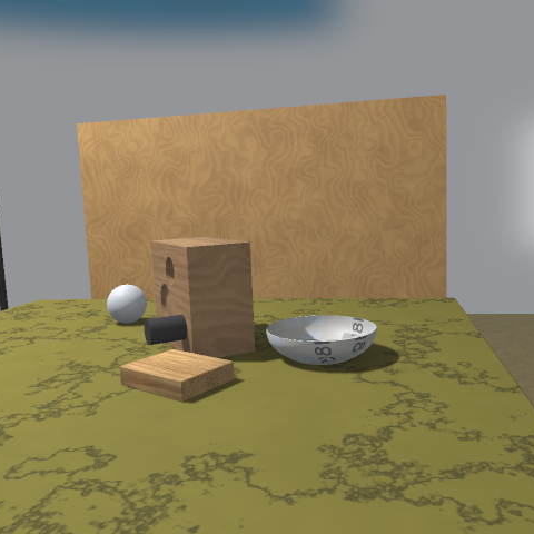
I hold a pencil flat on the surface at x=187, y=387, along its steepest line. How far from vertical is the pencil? about 0 degrees
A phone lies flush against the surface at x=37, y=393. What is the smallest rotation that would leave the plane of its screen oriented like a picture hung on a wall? about 90 degrees
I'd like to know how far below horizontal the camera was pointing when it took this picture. about 7 degrees
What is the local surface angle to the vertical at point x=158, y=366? about 90 degrees
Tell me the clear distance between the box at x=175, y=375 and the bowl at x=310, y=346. about 5.6cm
